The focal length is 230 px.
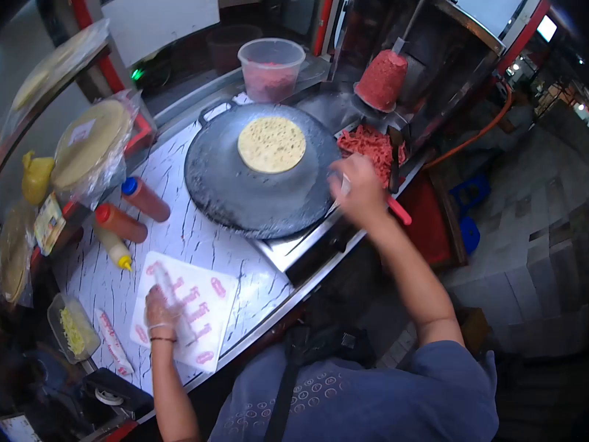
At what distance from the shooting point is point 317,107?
723 millimetres

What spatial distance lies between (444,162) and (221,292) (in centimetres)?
242.3

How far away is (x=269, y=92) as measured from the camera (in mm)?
640

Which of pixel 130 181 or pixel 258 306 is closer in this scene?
pixel 130 181

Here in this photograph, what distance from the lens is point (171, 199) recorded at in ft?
1.891

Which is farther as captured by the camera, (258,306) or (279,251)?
(258,306)

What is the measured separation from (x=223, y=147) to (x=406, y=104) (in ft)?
2.027

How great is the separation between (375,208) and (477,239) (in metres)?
1.761

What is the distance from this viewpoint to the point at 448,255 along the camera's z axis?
74.5 cm

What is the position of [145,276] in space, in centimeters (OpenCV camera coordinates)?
(-39.9, 14.7, 49.8)

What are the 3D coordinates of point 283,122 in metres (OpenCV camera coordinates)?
(-0.025, -0.234, 0.505)

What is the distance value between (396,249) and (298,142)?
1.025 feet

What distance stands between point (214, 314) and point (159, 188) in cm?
39.8

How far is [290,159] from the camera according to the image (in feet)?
1.580

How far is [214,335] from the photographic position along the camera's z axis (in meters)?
0.478

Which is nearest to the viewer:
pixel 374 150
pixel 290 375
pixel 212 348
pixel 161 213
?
pixel 290 375

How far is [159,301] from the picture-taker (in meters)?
0.430

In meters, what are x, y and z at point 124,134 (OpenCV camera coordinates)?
(-0.323, -0.172, 0.320)

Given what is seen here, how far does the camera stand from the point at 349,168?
1.232ft

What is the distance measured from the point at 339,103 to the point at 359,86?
0.913 ft

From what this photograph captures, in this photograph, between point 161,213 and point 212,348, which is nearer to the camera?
point 212,348

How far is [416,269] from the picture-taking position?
34.7 centimetres

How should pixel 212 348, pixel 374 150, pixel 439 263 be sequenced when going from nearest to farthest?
1. pixel 212 348
2. pixel 374 150
3. pixel 439 263
